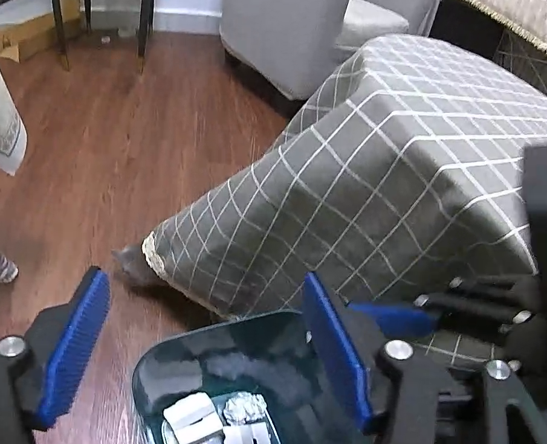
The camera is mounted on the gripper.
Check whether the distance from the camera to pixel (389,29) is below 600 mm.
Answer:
no
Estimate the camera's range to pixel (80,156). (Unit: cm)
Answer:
87.2 cm
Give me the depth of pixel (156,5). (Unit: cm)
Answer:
143.0 cm
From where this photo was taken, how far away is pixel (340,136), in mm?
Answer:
305 mm
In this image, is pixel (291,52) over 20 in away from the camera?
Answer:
yes
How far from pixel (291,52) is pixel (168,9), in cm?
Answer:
83.0 cm
